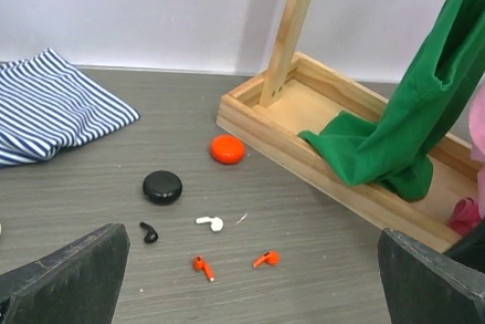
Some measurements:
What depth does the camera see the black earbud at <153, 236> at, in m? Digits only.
0.49
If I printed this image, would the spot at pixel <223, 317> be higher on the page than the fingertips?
no
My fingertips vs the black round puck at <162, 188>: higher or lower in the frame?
lower
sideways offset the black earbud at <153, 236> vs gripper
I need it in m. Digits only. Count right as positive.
-0.12
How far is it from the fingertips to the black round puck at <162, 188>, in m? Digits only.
0.40
